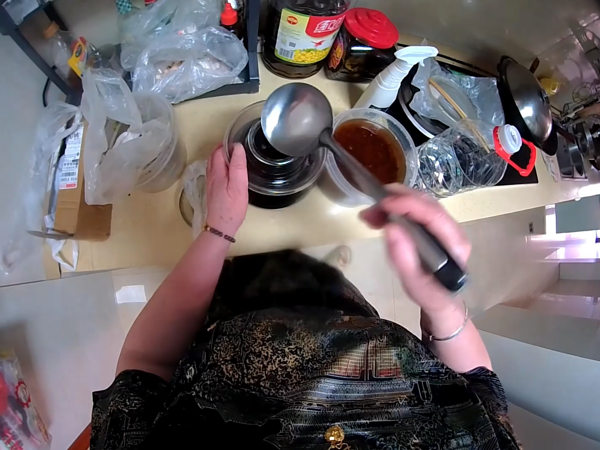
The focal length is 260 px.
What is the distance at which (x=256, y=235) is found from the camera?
20.16 inches

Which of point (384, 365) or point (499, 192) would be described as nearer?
point (384, 365)

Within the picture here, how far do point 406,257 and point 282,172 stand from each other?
0.235 m

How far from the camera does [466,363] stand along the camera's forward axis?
9.58 inches

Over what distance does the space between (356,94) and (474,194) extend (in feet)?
1.475

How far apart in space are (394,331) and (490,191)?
69.6 cm

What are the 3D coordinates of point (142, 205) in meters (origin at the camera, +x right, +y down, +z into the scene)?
(-0.334, -0.041, 0.478)

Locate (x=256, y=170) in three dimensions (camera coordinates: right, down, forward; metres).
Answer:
(-0.061, -0.077, 0.357)

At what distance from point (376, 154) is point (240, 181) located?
0.276 meters

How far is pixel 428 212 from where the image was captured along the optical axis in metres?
0.174

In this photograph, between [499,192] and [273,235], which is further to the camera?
[499,192]

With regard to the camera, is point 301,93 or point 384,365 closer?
point 384,365

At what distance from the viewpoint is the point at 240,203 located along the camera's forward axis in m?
0.319

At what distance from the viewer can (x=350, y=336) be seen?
9.21 inches

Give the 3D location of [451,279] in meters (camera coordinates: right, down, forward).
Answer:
(0.113, 0.041, 0.168)

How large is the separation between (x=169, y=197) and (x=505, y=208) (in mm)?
976

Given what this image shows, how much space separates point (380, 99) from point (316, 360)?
499 mm

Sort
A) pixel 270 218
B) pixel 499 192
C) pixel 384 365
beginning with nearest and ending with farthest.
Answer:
pixel 384 365 → pixel 270 218 → pixel 499 192

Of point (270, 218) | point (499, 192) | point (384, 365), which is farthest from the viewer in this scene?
point (499, 192)

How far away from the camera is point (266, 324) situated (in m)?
0.235

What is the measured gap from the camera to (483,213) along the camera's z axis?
2.084 feet

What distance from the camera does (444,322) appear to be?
22.6 cm

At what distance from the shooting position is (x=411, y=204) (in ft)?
0.589
